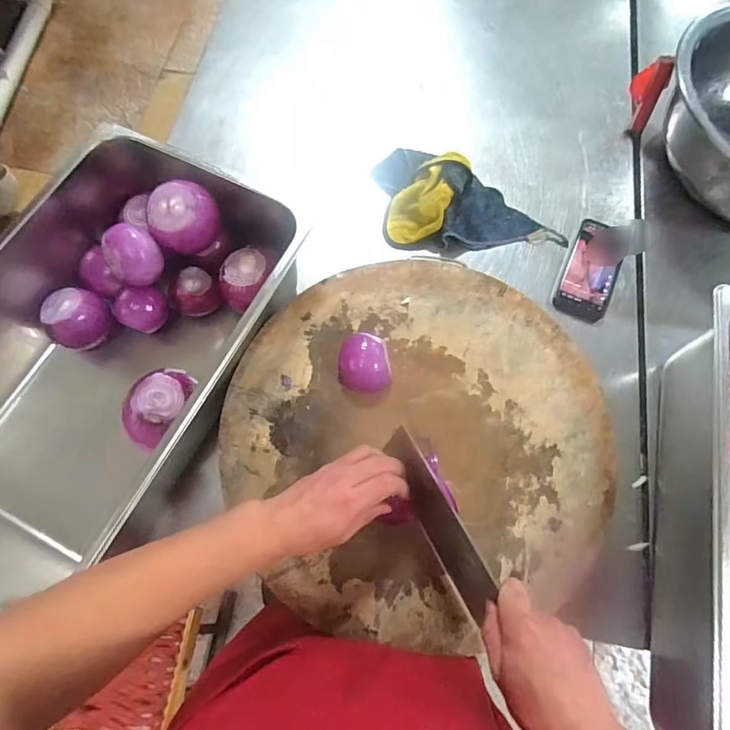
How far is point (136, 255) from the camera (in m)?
0.557
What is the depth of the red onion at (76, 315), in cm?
62.4
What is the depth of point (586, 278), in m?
0.697
